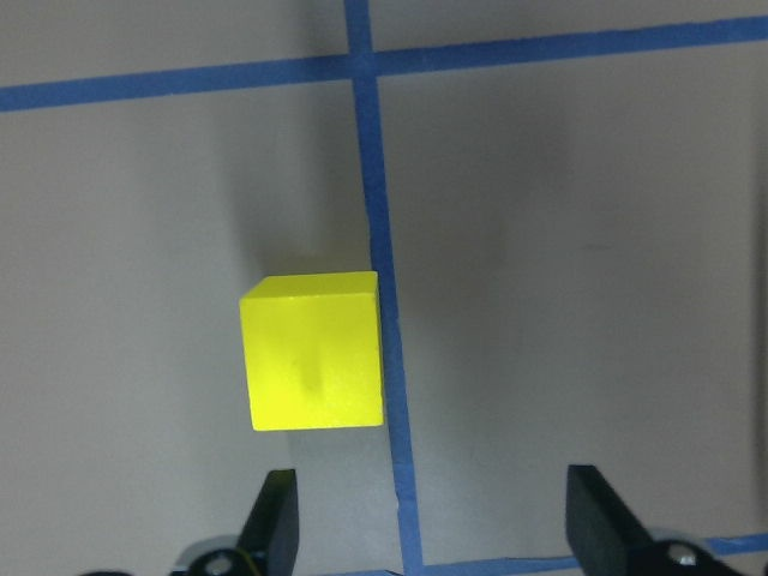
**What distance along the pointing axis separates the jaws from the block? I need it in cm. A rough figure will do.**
5cm

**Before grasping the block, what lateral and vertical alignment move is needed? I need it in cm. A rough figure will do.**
Left 4cm; up 4cm

